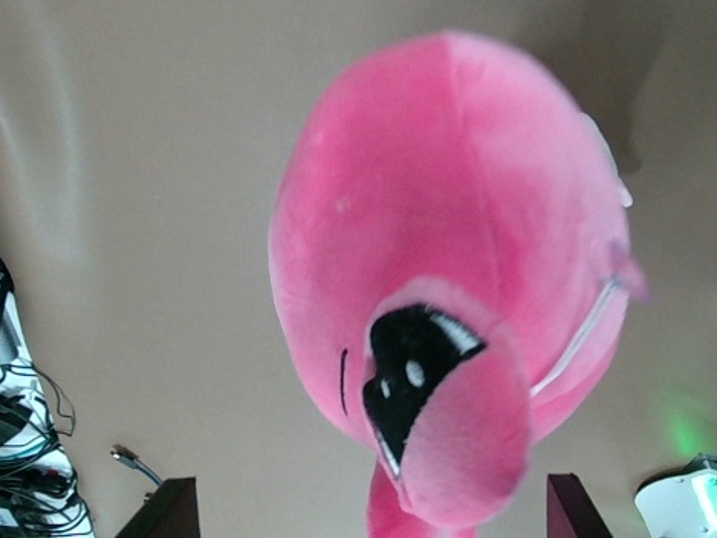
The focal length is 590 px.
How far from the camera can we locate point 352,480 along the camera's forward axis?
0.99m

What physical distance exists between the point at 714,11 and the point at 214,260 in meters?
0.54

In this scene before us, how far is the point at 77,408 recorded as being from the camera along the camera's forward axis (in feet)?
3.05

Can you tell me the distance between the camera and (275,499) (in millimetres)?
1066

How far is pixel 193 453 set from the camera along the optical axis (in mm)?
985

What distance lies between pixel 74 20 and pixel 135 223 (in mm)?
217

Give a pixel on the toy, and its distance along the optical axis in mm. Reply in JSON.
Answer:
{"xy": [447, 251], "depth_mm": 200}

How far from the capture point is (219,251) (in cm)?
67.8

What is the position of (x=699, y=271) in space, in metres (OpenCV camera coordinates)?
(0.373, 0.002, 0.615)

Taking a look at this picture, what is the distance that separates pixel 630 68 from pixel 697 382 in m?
0.46

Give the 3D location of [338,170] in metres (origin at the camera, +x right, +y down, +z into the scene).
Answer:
(-0.007, -0.038, 0.230)

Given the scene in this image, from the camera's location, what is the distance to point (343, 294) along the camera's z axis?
22.0cm

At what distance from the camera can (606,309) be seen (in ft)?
0.73

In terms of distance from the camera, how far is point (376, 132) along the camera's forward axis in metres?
0.23

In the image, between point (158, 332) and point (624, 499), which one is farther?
point (624, 499)

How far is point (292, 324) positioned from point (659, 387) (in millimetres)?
679

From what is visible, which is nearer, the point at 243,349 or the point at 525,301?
the point at 525,301

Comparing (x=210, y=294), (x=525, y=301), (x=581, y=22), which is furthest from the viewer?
(x=210, y=294)
